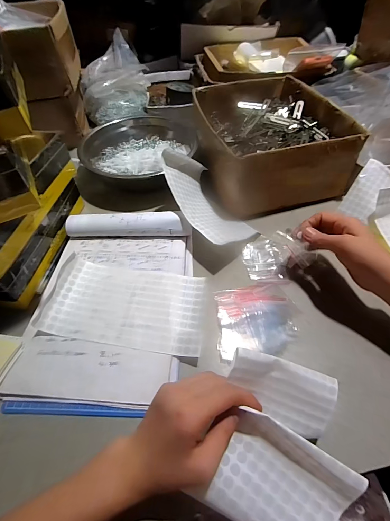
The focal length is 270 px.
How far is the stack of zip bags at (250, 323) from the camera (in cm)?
39.8
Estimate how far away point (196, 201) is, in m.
0.454
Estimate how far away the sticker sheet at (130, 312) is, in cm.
40.6
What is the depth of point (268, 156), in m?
0.535
